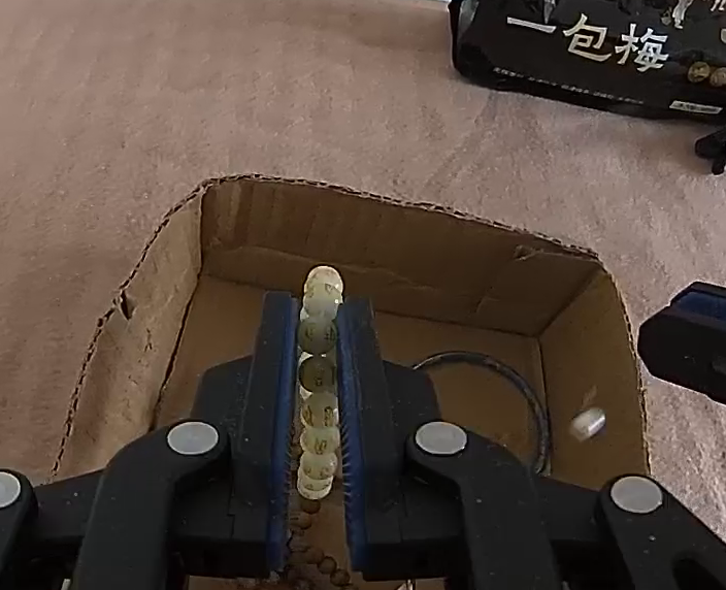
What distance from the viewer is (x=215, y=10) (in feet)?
1.19

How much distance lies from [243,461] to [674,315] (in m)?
0.11

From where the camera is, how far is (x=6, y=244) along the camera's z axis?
9.98 inches

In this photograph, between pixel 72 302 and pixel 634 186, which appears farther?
pixel 634 186

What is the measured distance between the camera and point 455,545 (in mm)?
75

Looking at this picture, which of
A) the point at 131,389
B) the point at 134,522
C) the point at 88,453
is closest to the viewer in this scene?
the point at 134,522

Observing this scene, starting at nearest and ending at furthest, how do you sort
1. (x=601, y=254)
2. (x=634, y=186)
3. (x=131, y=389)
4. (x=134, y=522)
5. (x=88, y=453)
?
(x=134, y=522) → (x=88, y=453) → (x=131, y=389) → (x=601, y=254) → (x=634, y=186)

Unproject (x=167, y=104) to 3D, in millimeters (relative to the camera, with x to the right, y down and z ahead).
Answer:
(-104, -99, 316)

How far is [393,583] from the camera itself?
0.702 ft

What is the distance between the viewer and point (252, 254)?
0.842ft

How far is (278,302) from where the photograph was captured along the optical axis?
0.12m

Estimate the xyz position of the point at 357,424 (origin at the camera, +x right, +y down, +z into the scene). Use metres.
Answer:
(-0.001, 0.019, 0.090)

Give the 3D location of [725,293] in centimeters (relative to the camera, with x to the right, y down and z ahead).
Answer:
(9.6, 0.4, 15.0)

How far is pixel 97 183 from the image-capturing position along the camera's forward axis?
0.28 meters

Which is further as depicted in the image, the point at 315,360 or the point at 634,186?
the point at 634,186

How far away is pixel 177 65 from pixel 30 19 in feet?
0.34

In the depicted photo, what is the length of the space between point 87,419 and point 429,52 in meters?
0.31

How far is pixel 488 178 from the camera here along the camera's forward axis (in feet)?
1.10

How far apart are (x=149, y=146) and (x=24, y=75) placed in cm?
9.4

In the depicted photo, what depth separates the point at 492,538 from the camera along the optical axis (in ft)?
0.23

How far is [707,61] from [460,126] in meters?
0.18

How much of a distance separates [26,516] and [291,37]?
1.149 ft

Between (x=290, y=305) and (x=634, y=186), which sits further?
(x=634, y=186)
